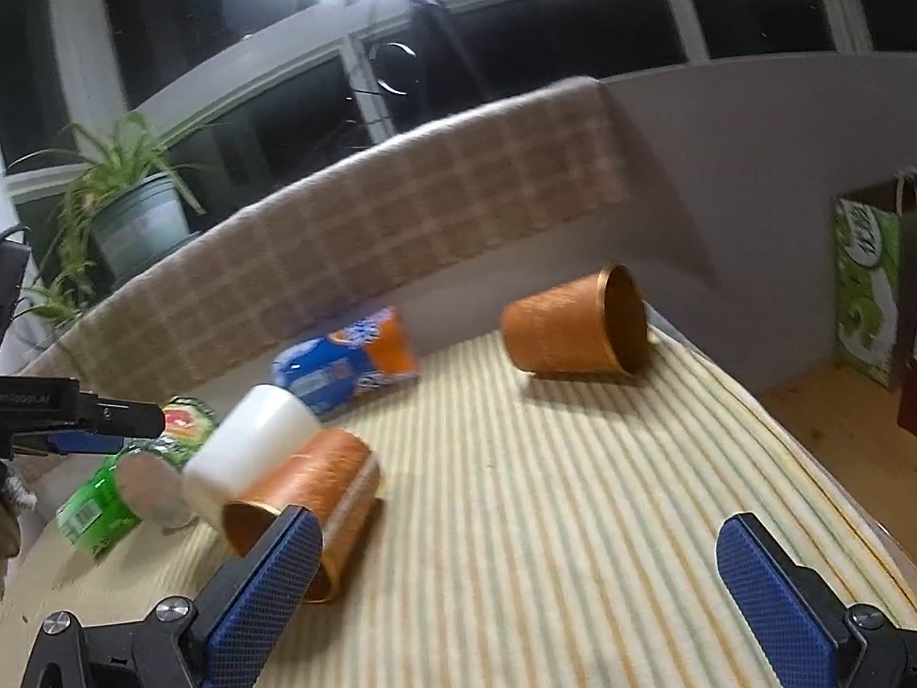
Tap the white paper cup at (268, 425) on its side nearest the orange cup at (582, 326). Does it scoot left or right as the camera sees it? Answer: left
After mirroring the image horizontally, which of the two has the larger x coordinate, the orange cup at (582, 326) or the white paper cup at (268, 425)? Answer: the white paper cup
